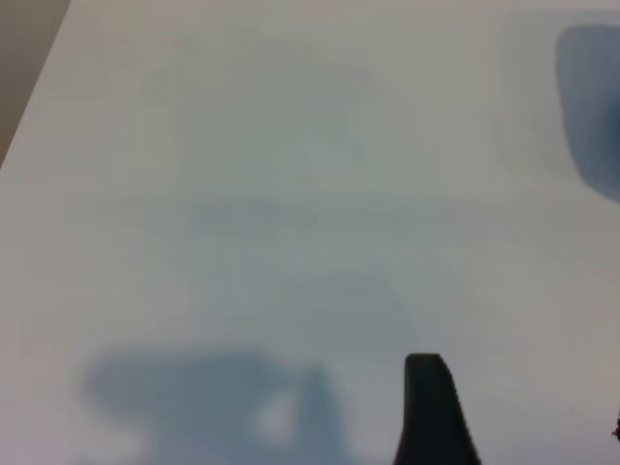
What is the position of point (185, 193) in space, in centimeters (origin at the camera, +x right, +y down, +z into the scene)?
(-7.7, -1.6, 29.4)

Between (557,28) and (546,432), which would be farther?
(557,28)

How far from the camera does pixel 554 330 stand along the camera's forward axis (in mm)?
264

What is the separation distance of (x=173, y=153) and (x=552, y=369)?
0.795 feet

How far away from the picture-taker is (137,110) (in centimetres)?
31.9

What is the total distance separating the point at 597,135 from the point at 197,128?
0.846 ft

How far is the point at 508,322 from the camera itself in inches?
10.43

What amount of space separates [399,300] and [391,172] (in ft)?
0.268

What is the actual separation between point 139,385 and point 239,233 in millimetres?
93

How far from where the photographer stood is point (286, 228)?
0.286 metres

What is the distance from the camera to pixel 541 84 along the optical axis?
345mm

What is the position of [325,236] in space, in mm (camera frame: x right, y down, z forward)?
(6, 10, 284)

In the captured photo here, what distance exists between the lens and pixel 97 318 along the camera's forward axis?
25.9 cm

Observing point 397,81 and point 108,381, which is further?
point 397,81

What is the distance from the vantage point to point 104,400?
240 millimetres

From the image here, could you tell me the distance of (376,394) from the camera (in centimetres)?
24.4

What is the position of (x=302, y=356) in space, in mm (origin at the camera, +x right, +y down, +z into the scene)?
(-7, 69, 252)

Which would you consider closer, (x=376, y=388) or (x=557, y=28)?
(x=376, y=388)

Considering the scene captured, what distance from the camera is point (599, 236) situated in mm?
292

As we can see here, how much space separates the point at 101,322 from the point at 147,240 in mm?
49

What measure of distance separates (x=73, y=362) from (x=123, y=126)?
0.475 feet
